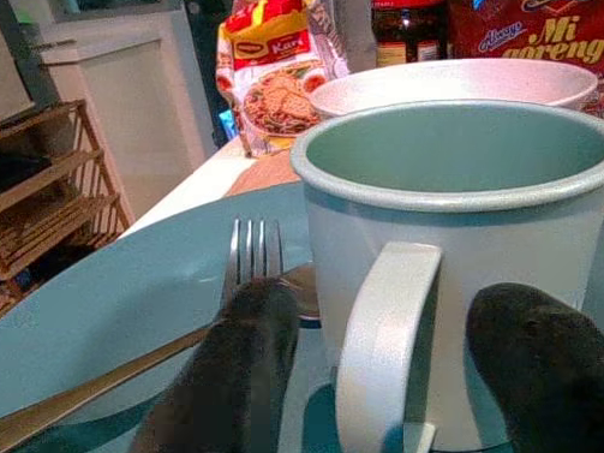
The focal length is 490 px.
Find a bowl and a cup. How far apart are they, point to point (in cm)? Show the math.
Bowl: at (548, 83), depth ≈ 28.9 cm
Cup: at (438, 201), depth ≈ 9.7 cm
Gap across the image ≈ 14.0 cm
Depth gap = 28.9 − 9.7 = 19.2 cm
Distance = √(gap across the image² + depth gap²) = √(14.0² + 19.2²) = 23.8 cm
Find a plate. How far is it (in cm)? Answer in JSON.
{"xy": [150, 287], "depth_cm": 20.3}
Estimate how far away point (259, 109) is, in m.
0.383
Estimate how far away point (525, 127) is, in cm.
15.2
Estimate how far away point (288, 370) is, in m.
0.094
